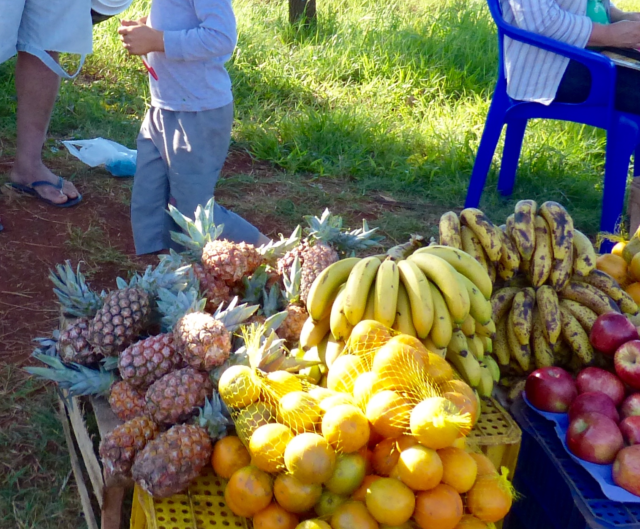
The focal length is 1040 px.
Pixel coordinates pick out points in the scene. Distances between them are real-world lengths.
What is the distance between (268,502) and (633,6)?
854cm

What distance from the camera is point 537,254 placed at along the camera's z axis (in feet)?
9.44

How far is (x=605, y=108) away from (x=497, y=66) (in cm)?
245

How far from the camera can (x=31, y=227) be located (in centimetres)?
427

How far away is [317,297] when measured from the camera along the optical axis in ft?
8.19

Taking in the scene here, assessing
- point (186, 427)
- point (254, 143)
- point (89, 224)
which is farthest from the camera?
point (254, 143)

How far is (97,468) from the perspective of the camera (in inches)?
97.4

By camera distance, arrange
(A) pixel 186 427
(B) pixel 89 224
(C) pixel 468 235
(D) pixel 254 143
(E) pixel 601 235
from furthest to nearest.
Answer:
(D) pixel 254 143 > (B) pixel 89 224 > (E) pixel 601 235 > (C) pixel 468 235 > (A) pixel 186 427

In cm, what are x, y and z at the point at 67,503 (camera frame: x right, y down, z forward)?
(-66, 63, 274)

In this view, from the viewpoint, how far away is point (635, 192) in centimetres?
460

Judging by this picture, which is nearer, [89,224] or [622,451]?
[622,451]

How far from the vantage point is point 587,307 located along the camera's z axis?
289 cm

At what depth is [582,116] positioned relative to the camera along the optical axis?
450 cm

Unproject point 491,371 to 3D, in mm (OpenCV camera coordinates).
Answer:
(395, 246, 2595)

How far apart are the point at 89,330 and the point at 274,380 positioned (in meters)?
0.61

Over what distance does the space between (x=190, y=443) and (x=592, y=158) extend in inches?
164

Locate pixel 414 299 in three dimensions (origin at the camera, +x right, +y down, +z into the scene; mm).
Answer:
(203, 73, 2388)

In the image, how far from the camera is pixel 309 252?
2.71 m

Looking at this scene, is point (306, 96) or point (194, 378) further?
point (306, 96)

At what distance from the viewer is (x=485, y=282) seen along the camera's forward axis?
2.67m

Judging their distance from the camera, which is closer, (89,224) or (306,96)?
(89,224)

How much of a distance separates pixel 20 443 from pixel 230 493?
105 centimetres

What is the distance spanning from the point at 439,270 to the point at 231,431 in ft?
2.01
